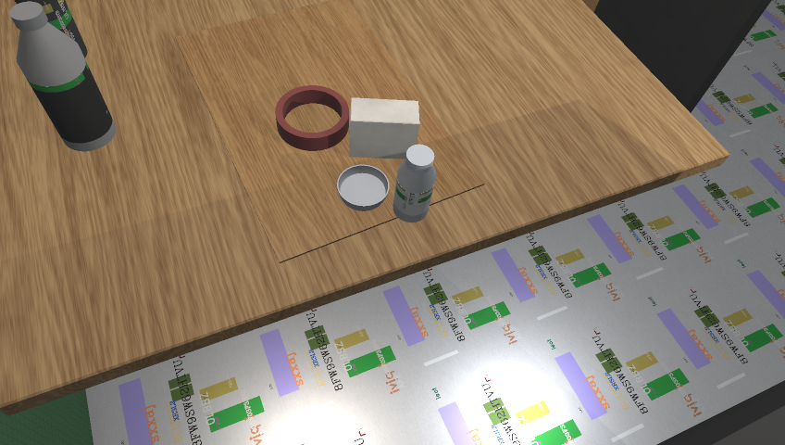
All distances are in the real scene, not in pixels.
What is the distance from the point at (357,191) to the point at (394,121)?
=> 9.4 cm
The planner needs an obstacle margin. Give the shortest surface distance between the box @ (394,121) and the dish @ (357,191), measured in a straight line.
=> 2.4 cm
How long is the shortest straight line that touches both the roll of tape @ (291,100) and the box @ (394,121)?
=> 0.4 cm
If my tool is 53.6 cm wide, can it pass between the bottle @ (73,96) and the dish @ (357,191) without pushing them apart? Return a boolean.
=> false
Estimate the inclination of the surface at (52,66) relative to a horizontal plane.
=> 63°
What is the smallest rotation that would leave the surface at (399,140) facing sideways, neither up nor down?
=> 0°
